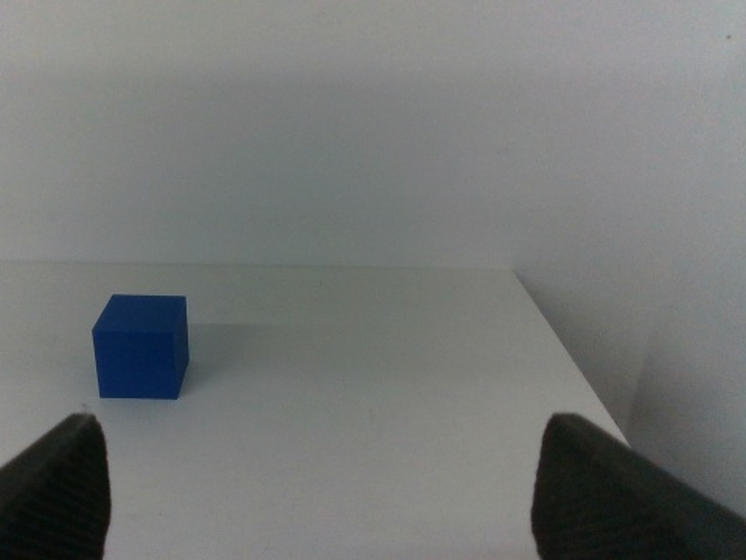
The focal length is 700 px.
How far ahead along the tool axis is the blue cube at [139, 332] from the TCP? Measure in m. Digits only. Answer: 0.30
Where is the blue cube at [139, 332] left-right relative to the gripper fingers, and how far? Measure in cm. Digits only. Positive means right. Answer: -10
